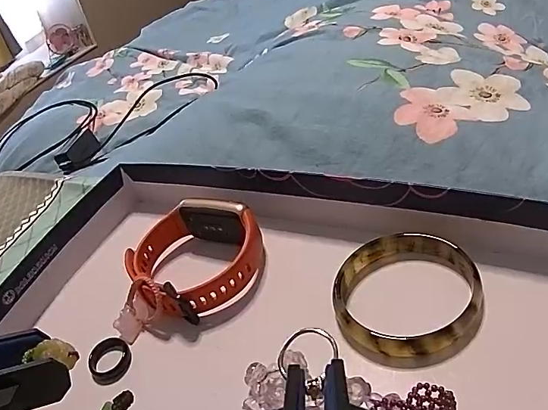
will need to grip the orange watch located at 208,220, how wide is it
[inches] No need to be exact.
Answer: About 3 inches across.
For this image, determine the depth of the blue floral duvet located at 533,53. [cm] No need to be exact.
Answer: The blue floral duvet located at 533,53 sits about 54 centimeters away.
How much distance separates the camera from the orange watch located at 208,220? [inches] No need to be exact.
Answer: Around 9 inches.
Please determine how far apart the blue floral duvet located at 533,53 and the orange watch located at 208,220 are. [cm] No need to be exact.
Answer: ~54 centimeters
